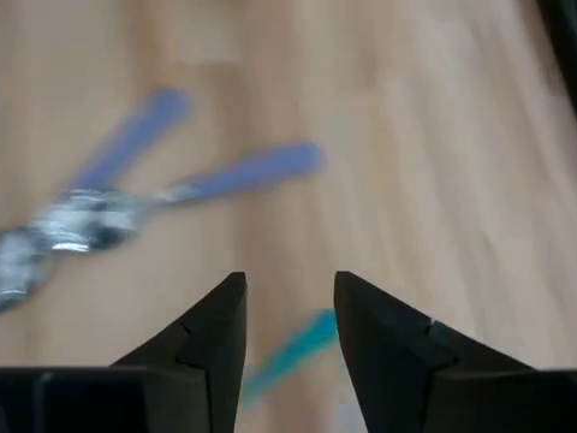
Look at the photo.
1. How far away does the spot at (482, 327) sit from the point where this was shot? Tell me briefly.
About 257 mm.
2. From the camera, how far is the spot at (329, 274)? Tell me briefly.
Approximately 238 mm.
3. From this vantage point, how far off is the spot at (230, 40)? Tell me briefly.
254 mm or so.
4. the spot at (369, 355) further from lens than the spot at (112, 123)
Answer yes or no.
No.
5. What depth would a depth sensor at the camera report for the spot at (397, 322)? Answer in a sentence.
Its depth is about 76 mm.
